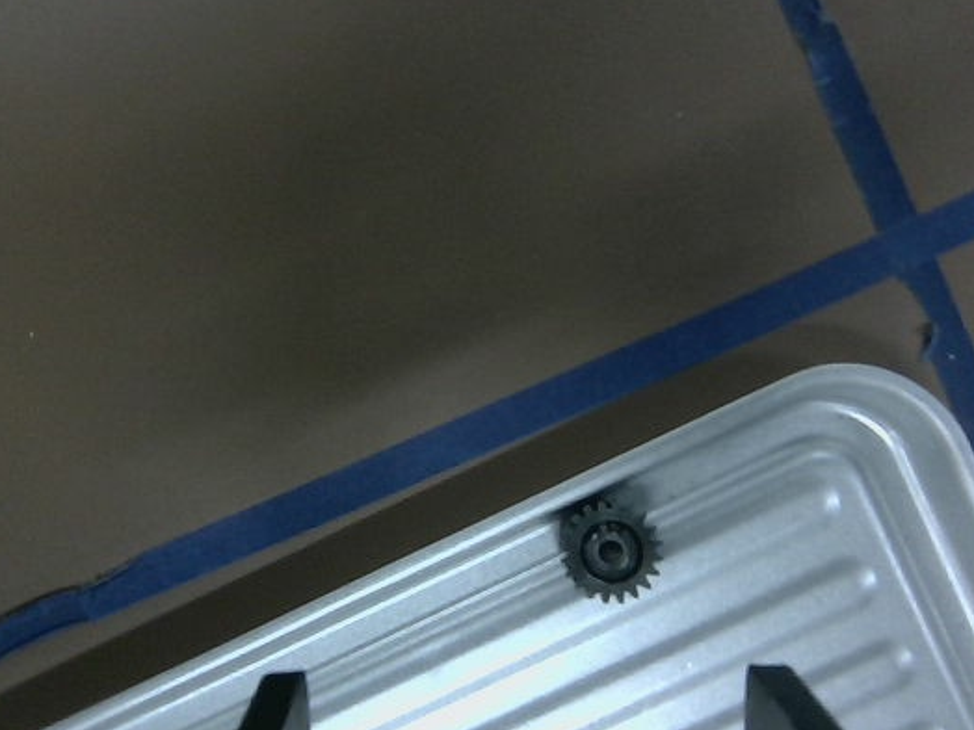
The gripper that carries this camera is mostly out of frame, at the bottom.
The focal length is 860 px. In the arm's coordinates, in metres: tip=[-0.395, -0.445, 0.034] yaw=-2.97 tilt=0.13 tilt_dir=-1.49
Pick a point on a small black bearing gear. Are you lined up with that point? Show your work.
Small black bearing gear: at (610, 550)
Spot straight below the gripper: (511, 654)
Offset right in the picture ≈ 0.021 m
Offset up in the picture ≈ 0.024 m
Picture right, in the arm's axes = (cos(yaw), sin(yaw)) = (cos(-2.97), sin(-2.97)) = (-0.985, -0.171)
Picture up, in the arm's axes = (-sin(yaw), cos(yaw)) = (0.171, -0.985)
Move = offset right × picture right + offset up × picture up = 0.021 × (-0.985, -0.171) + 0.024 × (0.171, -0.985) = (-0.017, -0.027) m
Goal = tip + move = (-0.395, -0.445) + (-0.017, -0.027) = (-0.412, -0.472) m
Distance to move = √((-0.017)² + (-0.027)²) = 0.032 m
Lined up (within 0.02 m)? 0.032 ≥ 0.02, so no
